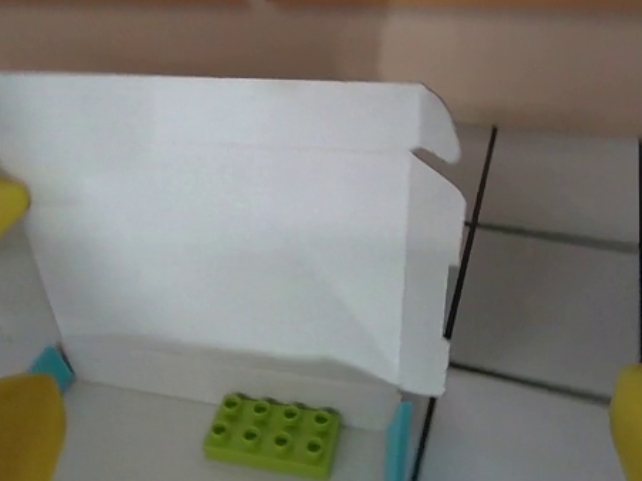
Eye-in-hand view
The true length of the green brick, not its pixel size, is 6.4 cm.
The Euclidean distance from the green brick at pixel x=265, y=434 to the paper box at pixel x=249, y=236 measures 10.7 cm.
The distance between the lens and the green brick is 28.5 cm.
